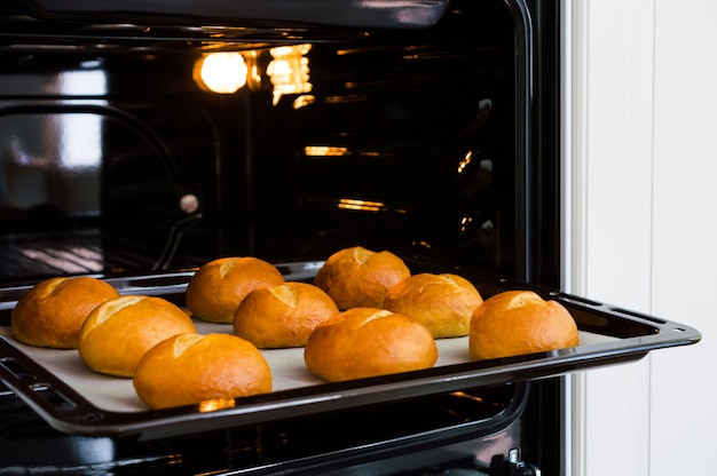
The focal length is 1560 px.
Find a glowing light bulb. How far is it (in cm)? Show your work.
Pixel: (222, 72)
Edge pixels: (199, 71), (246, 72)
Span in pixels = √((246 − 199)² + (72 − 71)²) = 47 px
Actual span ≈ 4.7 cm
Distance = focal length × actual span ÷ span in pixels = 1560 × 4.7 ÷ 47 = 156.0 cm
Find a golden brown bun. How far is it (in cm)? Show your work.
Pixel: (201, 371)
Edge pixels: (133, 378), (268, 365)
Span in pixels = √((268 − 133)² + (378 − 365)²) = 136 px
Actual span ≈ 9.3 cm
Distance = focal length × actual span ÷ span in pixels = 1560 × 9.3 ÷ 136 = 106.7 cm
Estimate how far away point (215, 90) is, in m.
1.57
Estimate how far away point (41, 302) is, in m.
1.21
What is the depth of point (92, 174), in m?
1.51
